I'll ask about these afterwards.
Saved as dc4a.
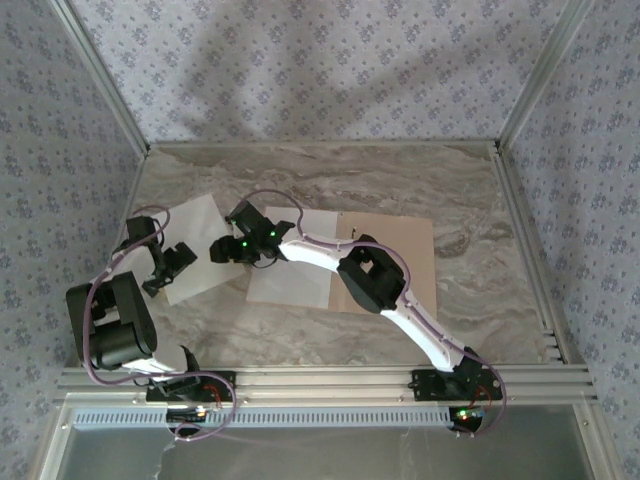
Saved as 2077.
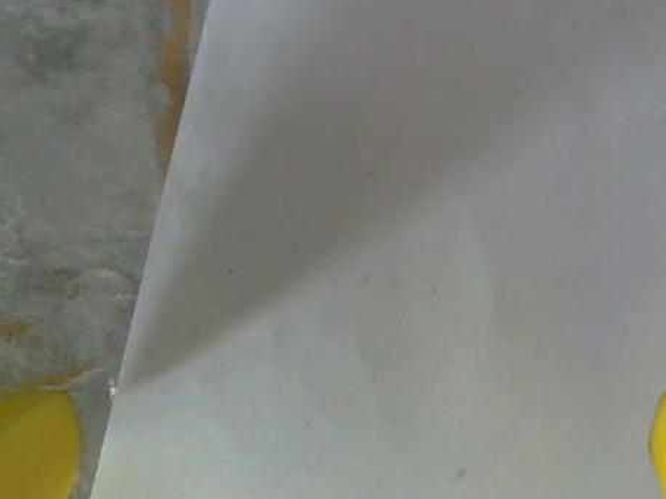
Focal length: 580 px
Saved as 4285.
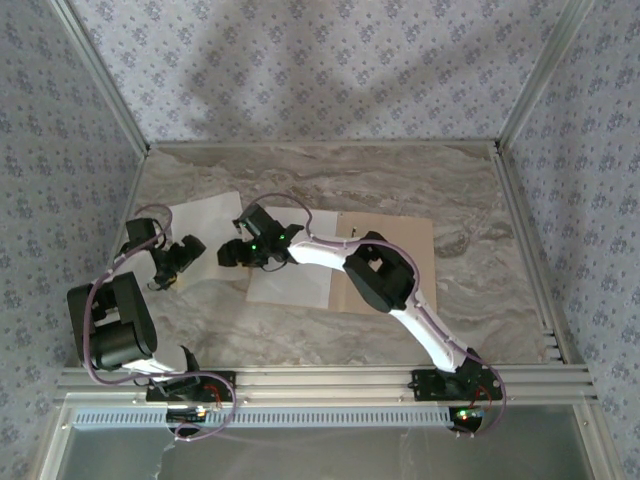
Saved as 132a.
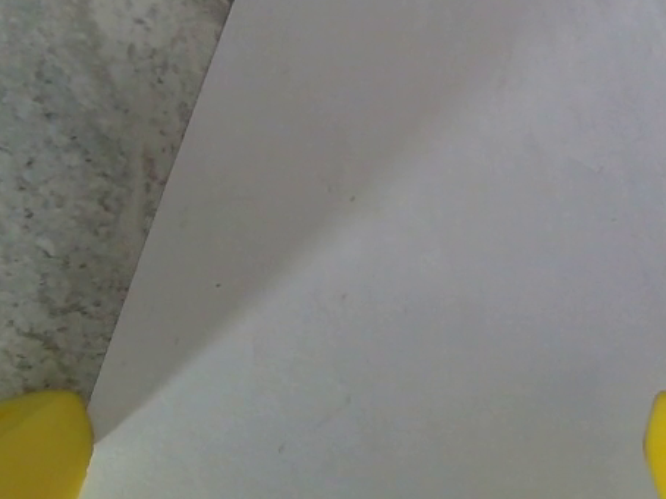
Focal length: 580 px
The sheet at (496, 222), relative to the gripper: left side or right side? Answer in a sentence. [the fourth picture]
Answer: To center on the sheet at (496, 222), the arm must translate right.
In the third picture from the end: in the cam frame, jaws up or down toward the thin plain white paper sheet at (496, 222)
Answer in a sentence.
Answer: Aiming the end effector at the thin plain white paper sheet at (496, 222) requires, in the camera image, a move up.
